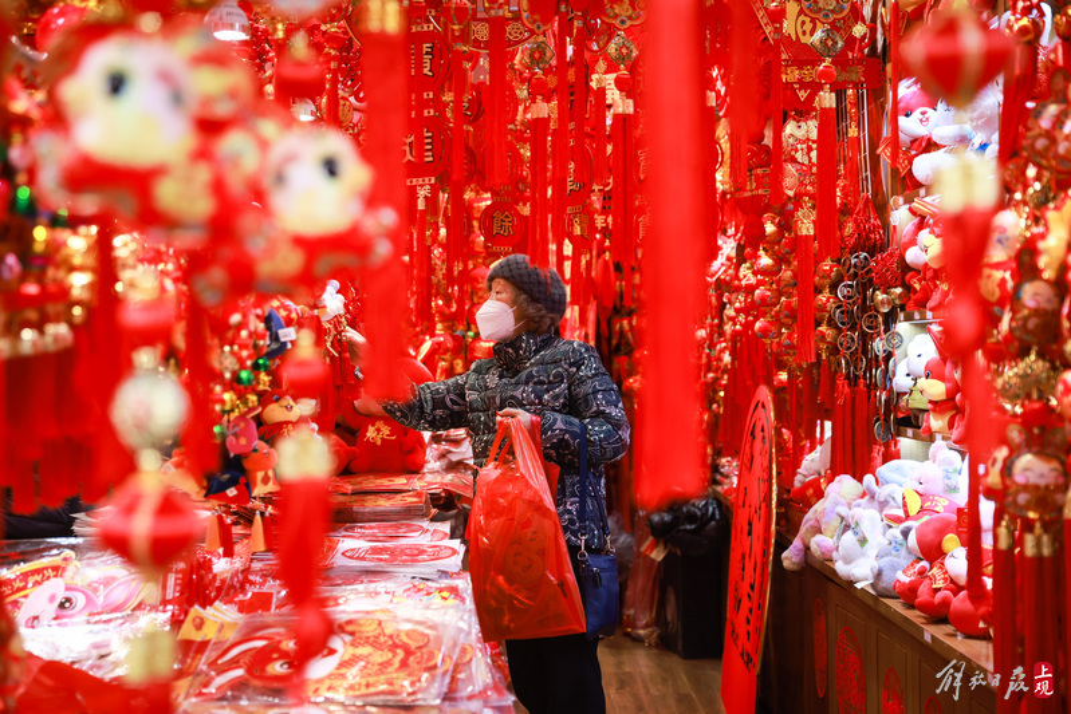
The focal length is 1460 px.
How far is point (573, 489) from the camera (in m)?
4.271
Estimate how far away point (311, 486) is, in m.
2.228
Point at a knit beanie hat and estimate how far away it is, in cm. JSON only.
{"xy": [531, 281], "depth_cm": 442.6}
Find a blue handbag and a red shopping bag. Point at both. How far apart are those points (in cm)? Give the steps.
Blue handbag: pixel (598, 564), depth: about 427.4 cm
Red shopping bag: pixel (519, 545), depth: about 399.8 cm
Gap in the image plane: about 24.6 cm
Depth gap = 427.4 - 399.8 = 27.6 cm
Distance = sqrt(gap in the image plane^2 + depth gap^2) = sqrt(24.6^2 + 27.6^2) = 37.0 cm
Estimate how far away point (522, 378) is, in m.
4.380
